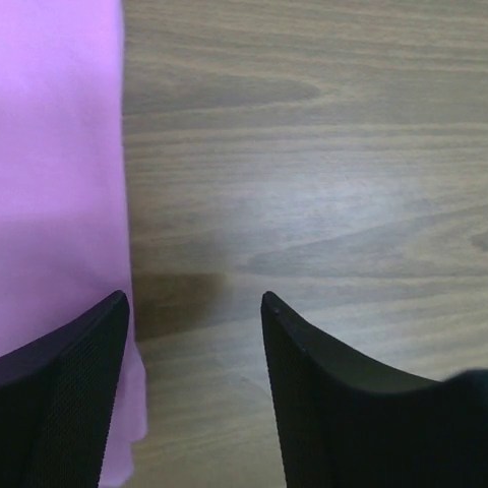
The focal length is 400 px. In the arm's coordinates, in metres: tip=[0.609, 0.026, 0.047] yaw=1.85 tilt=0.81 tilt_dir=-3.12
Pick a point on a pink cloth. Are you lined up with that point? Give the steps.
Pink cloth: pixel (4, 208)
Where the gripper would land if lowered straight down: (184, 291)
Offset right in the picture: about -0.065 m
Offset up in the picture: about 0.034 m
Picture right, in the arm's axes = (cos(yaw), sin(yaw)) = (cos(1.85), sin(1.85)) = (-0.276, 0.961)
Picture up, in the arm's axes = (-sin(yaw), cos(yaw)) = (-0.961, -0.276)
Move = offset right * picture right + offset up * picture up = -0.065 * (-0.276, 0.961) + 0.034 * (-0.961, -0.276) = (-0.015, -0.072) m
New position = tip + move = (0.609, 0.026) + (-0.015, -0.072) = (0.594, -0.046) m
Length of the move = sqrt((-0.015)^2 + (-0.072)^2) = 0.074 m
Lined up (within 0.02 m)? 0.074 >= 0.02, so no
